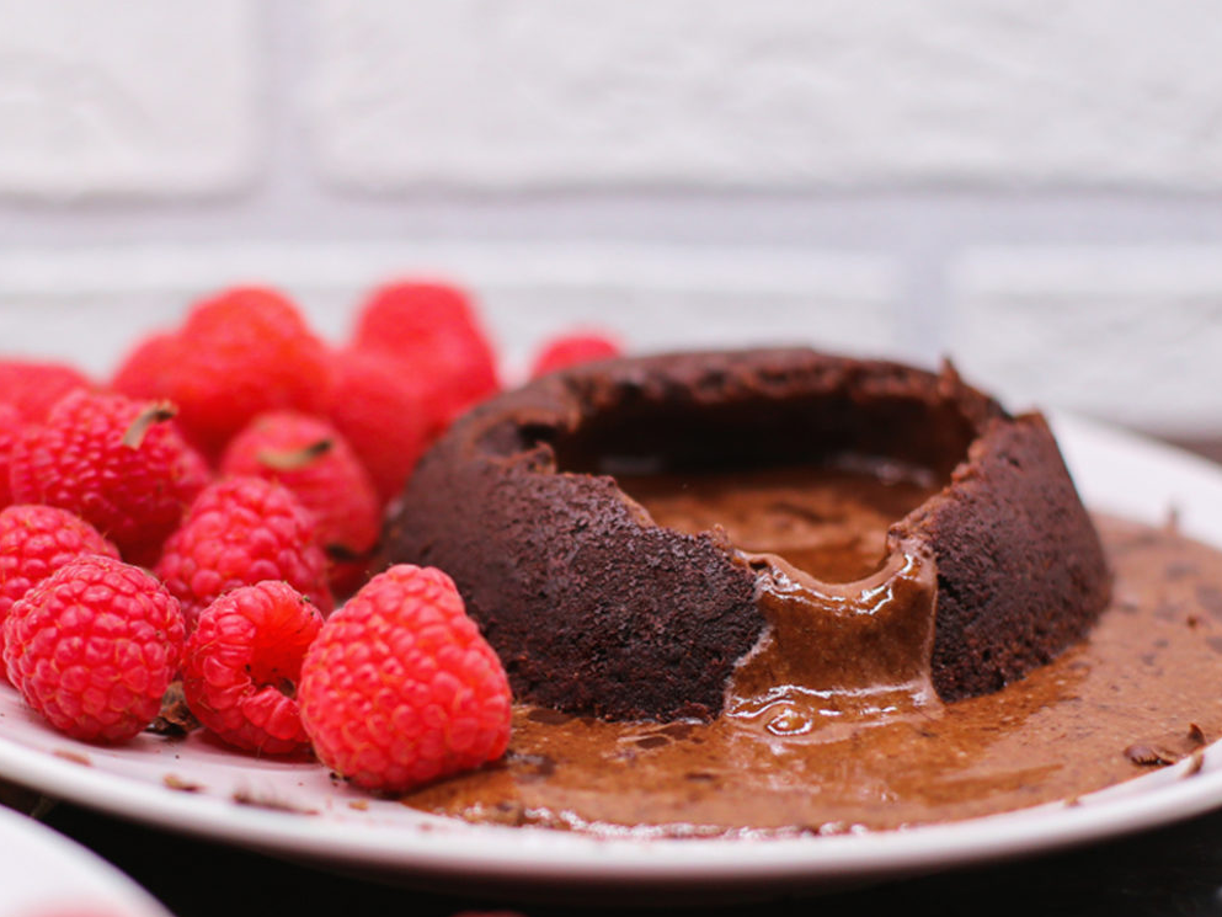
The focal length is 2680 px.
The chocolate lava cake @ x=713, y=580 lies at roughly 12.2 inches from the camera.
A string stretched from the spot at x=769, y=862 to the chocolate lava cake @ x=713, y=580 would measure 2.5 inches.
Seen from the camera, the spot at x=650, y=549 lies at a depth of 12.4 inches.
